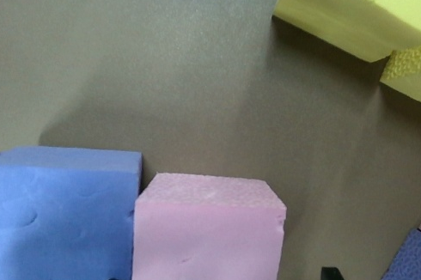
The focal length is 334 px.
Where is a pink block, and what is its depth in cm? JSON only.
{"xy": [203, 262], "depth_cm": 13.2}
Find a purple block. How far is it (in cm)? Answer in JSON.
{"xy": [48, 227], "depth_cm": 12.6}
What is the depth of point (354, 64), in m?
0.190
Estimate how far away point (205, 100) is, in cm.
18.3
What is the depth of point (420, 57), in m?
0.159
